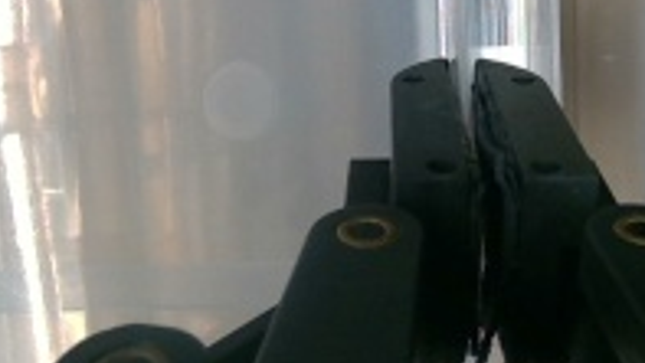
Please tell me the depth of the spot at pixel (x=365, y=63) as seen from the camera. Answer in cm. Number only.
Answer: 19.7
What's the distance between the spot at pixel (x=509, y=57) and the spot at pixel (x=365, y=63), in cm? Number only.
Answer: 4.1
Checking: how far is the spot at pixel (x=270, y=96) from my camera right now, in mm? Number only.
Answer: 204
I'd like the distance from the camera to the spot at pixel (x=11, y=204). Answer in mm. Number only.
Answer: 220
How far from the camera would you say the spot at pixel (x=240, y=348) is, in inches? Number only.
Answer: 2.8
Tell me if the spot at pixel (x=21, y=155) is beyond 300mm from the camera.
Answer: no
